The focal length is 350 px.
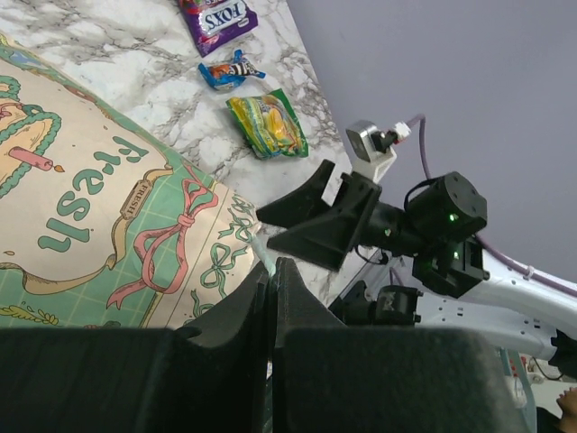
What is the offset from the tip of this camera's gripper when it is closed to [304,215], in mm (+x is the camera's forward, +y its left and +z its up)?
(309, -23, 27)

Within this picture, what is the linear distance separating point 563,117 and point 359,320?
1.687 ft

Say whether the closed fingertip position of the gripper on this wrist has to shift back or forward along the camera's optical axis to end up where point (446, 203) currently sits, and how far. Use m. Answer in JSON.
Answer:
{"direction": "forward", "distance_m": 0.223}

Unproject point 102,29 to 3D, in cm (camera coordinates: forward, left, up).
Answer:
(43.4, 23.6, 23.8)

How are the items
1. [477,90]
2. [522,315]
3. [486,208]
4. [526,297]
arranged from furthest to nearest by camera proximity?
[477,90] > [522,315] > [526,297] > [486,208]

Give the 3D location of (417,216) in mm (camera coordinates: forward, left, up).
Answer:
(401, -143, 6)

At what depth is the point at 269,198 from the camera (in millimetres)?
597

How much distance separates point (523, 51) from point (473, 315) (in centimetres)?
46.9

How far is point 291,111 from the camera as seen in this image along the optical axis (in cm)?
65.0

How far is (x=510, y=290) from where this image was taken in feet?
1.448

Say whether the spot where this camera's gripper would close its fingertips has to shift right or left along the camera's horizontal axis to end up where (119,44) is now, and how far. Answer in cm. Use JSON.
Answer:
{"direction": "left", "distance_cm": 21.4}

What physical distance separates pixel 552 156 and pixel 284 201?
54.9 centimetres

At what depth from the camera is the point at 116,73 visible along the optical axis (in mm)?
437

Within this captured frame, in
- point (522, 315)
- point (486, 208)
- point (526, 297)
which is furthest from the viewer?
point (522, 315)

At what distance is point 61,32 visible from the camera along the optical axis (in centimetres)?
39.6

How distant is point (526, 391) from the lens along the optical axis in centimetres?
82.6

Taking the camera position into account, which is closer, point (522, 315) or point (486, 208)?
point (486, 208)

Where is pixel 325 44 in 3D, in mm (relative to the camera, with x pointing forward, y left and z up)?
(797, -77, 401)

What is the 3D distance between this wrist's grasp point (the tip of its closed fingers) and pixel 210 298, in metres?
0.053

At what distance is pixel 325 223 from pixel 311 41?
61.0cm

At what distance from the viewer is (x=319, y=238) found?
0.366 metres

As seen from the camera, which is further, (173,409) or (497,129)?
(497,129)

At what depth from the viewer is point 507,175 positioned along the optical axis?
70.7cm

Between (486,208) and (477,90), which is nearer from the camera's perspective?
(486,208)

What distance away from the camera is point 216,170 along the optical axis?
0.524 m

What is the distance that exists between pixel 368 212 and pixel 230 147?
0.924ft

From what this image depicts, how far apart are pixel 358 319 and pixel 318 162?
0.321m
